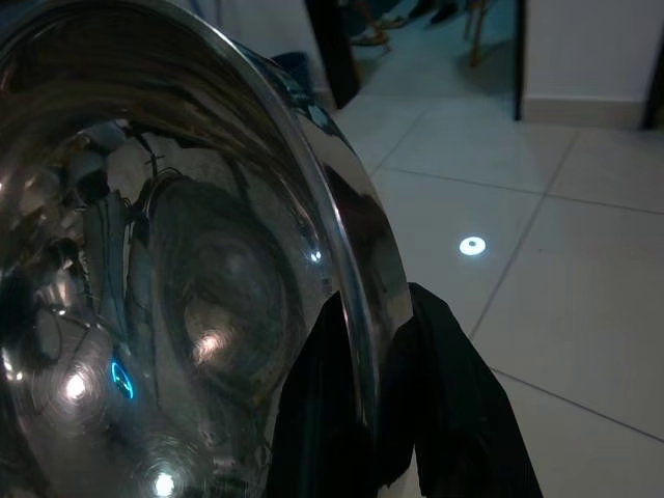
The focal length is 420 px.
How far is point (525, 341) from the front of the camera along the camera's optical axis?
2.788 feet

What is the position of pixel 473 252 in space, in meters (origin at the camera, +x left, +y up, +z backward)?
(-0.347, -0.021, -1.040)

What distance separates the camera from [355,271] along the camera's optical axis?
0.066m

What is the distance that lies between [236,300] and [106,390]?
0.236ft

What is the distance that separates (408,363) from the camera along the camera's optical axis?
73 mm

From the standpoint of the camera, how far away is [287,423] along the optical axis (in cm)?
6.4

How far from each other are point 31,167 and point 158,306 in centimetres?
6.8

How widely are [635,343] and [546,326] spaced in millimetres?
154

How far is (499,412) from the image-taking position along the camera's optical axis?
0.065 meters

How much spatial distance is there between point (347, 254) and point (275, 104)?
27 mm

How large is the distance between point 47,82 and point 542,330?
918mm

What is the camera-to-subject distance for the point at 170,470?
138mm

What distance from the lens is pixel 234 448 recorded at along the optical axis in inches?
5.02

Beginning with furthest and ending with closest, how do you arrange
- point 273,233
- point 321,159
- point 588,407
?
point 588,407 > point 273,233 > point 321,159

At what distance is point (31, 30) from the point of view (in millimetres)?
105

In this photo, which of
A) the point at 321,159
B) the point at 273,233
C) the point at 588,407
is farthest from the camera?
the point at 588,407

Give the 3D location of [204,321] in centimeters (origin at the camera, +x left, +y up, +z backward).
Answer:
(4.1, -2.5, -13.4)

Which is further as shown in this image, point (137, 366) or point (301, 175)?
point (137, 366)

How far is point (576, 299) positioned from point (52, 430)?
37.05 inches

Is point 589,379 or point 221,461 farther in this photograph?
point 589,379

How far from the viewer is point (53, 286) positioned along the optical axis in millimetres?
159

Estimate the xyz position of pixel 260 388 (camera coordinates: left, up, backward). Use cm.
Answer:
(2.1, -4.2, -12.3)

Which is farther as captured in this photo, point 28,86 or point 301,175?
point 28,86
